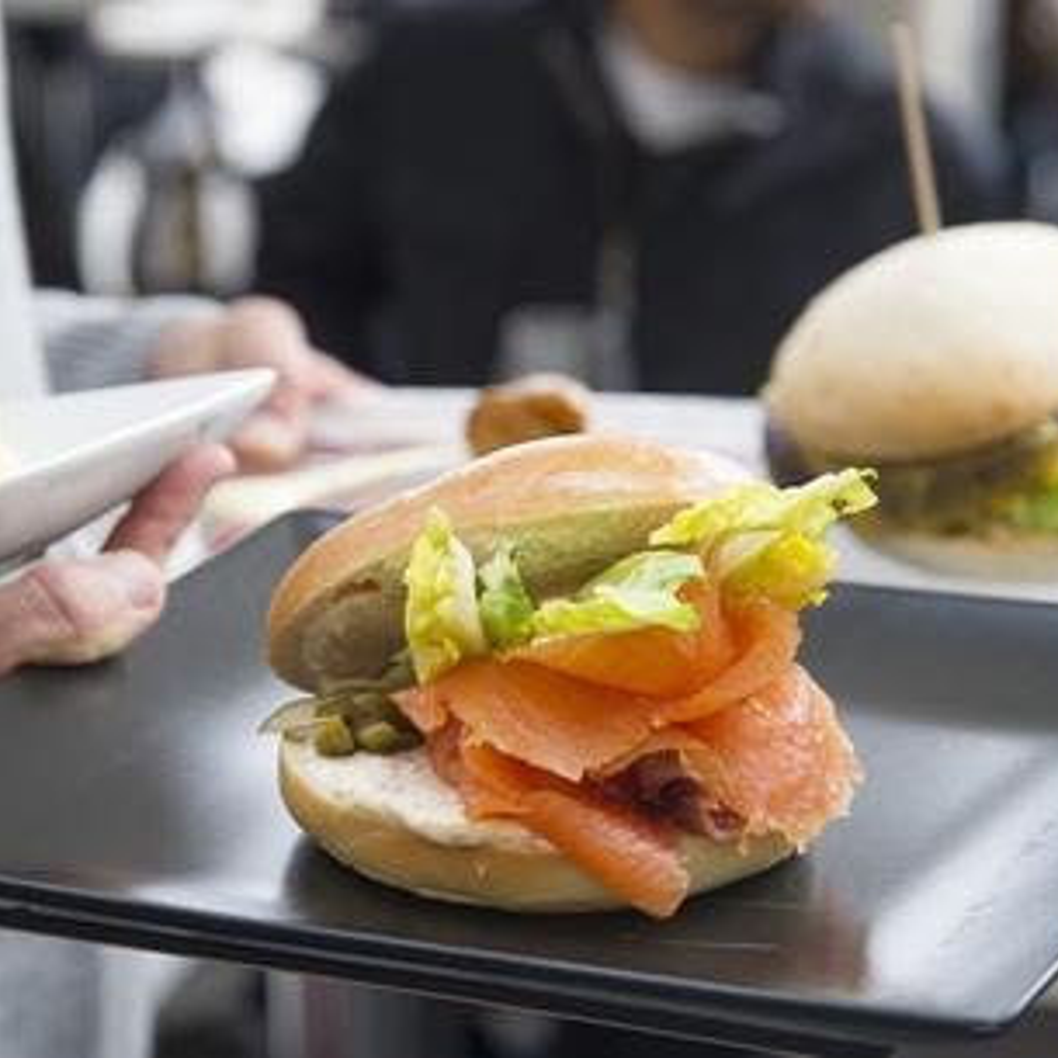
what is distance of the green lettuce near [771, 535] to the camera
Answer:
It's about 0.843 metres away.
